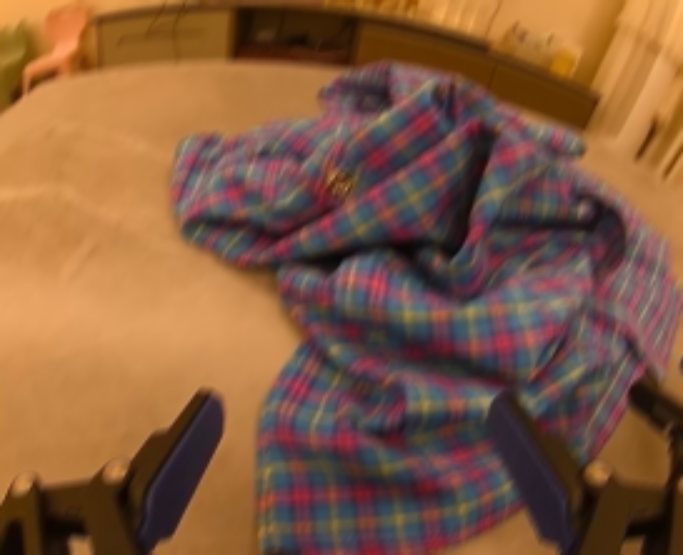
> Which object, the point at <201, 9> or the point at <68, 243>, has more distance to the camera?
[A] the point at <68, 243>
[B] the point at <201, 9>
B
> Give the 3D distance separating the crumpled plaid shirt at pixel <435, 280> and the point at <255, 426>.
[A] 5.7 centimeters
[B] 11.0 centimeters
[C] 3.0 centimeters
B
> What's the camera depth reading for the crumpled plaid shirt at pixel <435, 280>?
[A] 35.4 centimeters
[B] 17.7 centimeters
B
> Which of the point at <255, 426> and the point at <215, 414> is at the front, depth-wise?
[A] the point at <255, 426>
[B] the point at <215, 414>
B
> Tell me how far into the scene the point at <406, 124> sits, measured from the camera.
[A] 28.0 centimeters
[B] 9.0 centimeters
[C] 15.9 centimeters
C
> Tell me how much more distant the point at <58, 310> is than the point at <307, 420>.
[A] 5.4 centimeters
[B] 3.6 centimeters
B
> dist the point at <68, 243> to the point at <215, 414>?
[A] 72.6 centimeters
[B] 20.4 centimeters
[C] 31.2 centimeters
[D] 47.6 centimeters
B
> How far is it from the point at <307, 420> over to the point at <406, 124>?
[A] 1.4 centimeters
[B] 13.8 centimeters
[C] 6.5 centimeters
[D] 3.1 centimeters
B
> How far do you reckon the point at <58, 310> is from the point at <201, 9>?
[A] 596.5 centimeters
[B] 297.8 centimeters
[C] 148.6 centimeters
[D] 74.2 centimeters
C
